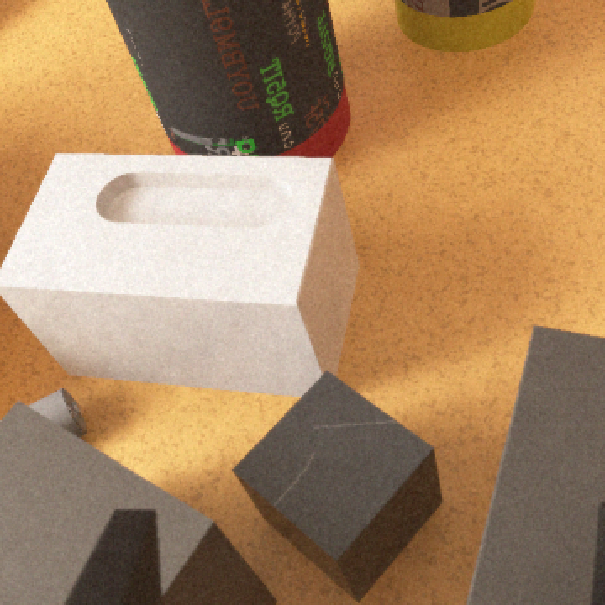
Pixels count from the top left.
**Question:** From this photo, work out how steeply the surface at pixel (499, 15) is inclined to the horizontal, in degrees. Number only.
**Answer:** 90

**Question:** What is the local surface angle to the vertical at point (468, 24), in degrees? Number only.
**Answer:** 1

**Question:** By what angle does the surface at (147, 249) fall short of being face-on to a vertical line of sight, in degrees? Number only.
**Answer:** 0

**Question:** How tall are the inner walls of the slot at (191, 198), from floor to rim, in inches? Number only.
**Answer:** 0.2

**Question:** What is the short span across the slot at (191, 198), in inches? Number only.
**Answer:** 0.7

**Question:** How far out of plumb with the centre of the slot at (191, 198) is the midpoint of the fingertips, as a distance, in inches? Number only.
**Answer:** 4.8

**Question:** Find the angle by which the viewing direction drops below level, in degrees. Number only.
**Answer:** 54

